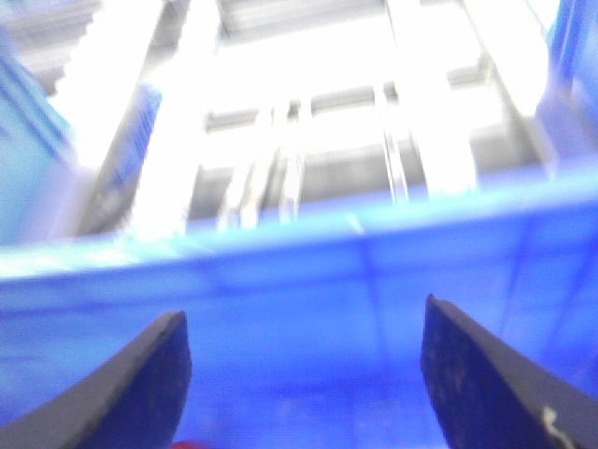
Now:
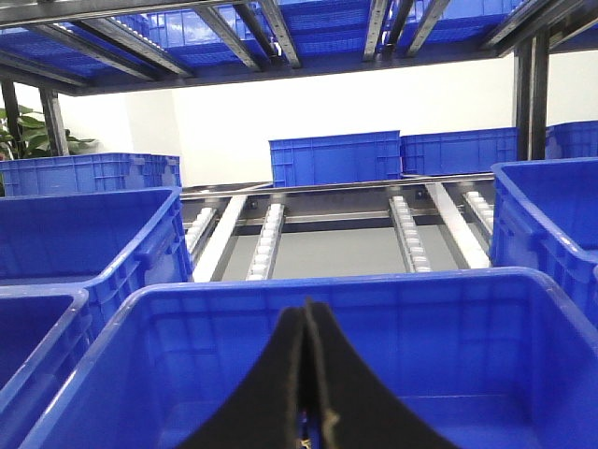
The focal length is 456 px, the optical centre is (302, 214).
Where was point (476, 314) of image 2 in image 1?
[542, 278]
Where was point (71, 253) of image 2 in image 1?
out of view
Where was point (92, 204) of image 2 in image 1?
out of view
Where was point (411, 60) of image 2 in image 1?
out of view
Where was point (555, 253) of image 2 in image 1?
out of view
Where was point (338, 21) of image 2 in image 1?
out of view
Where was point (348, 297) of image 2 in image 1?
[258, 276]
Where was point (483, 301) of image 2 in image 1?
[561, 256]
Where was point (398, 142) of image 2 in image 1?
out of view
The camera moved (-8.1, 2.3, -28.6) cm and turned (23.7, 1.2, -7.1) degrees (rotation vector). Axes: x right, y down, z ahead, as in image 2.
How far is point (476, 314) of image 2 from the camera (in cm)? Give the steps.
In image 1: (542, 278)
Lens distortion: small
With the camera's turn undone = (542, 278) rotated by (-23.7, -1.2, 7.1) degrees = (547, 529)
Shift in y = 529 - 314 = 215 px
Pixels from centre = 529 - 214 = 315 px
Depth = (focal length * move down - pixels from centre * move ahead) / shift = (456 * 2.3 - 315 * (-28.6)) / 215 = (1048.8 - (-9009)) / 215 = 10057.8 / 215 = 46.8 cm
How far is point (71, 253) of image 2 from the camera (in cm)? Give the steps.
In image 1: out of view, so can't triangulate
Depth by eye ~ 85.8 cm
